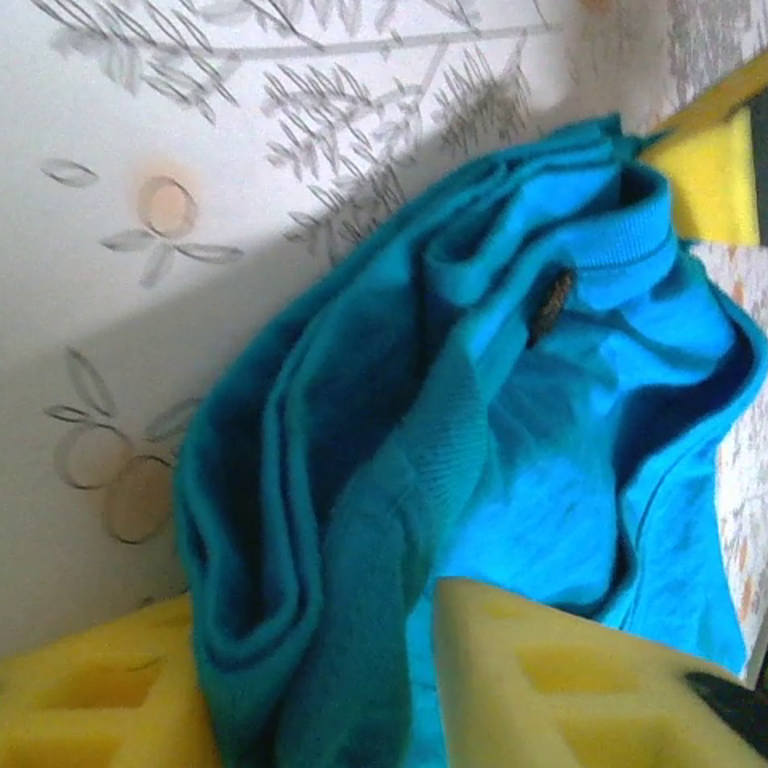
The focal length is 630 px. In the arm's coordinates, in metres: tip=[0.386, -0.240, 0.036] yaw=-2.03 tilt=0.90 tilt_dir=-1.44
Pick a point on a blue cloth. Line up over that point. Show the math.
Blue cloth: at (472, 420)
Where the gripper would land: (261, 586)
Offset right in the image: about 0.018 m
Offset up in the image: about 0.028 m
Image right, in the arm's axes = (cos(yaw), sin(yaw)) = (cos(-2.03), sin(-2.03)) = (-0.443, -0.896)
Image up, in the arm's axes = (-sin(yaw), cos(yaw)) = (0.896, -0.443)
Move = offset right * image right + offset up * image up = 0.018 * (-0.443, -0.896) + 0.028 * (0.896, -0.443) = (0.017, -0.029) m
Goal = tip + move = (0.386, -0.240) + (0.017, -0.029) = (0.403, -0.269) m
Length of the move = sqrt(0.017^2 + (-0.029)^2) = 0.034 m
Lined up to begin with (within 0.02 m)? 0.034 >= 0.02, so no
